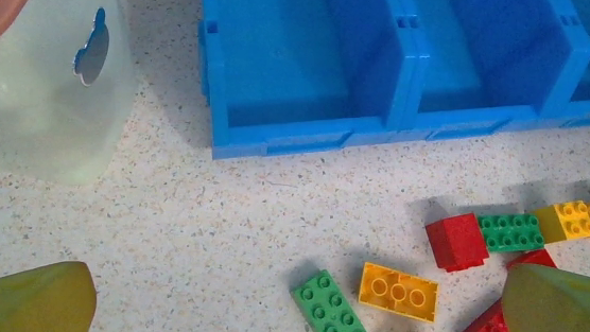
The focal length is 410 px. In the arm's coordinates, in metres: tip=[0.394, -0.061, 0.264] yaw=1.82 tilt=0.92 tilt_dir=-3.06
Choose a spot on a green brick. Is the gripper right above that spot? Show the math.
Green brick: pixel (325, 307)
Going straight down, the gripper lands at: (230, 311)
Error right in the image ≈ 0.070 m
Error up in the image ≈ 0.004 m
Image right, in the arm's axes = (cos(yaw), sin(yaw)) = (cos(1.82), sin(1.82)) = (-0.247, 0.969)
Image up, in the arm's axes = (-sin(yaw), cos(yaw)) = (-0.969, -0.247)
Move = error right × image right + error up × image up = 0.070 × (-0.247, 0.969) + 0.004 × (-0.969, -0.247) = (-0.021, 0.067) m
New position = tip + move = (0.394, -0.061) + (-0.021, 0.067) = (0.373, 0.006) m
Distance to move = √((-0.021)² + 0.067²) = 0.070 m
Lined up (within 0.02 m)? 0.070 ≥ 0.02, so no
